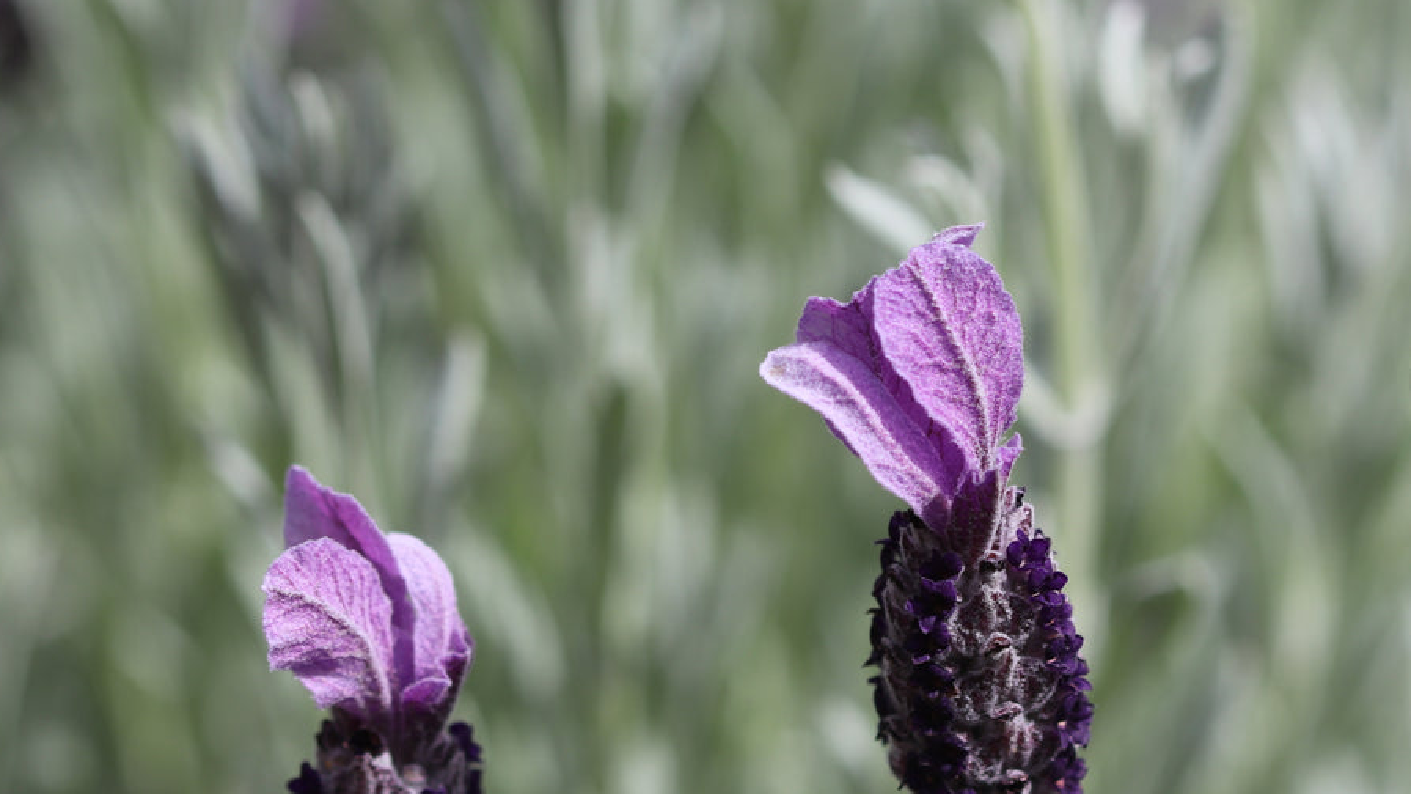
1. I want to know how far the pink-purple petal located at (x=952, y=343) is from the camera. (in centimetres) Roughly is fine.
It's about 20 centimetres away.
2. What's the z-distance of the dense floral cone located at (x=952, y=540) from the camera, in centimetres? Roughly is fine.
That's 21 centimetres.
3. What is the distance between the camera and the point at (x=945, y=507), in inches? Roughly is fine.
The point at (x=945, y=507) sits about 8 inches away.
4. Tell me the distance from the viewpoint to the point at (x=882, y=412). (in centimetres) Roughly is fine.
20 centimetres, roughly.
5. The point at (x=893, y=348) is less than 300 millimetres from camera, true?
Yes
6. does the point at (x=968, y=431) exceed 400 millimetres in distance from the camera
No
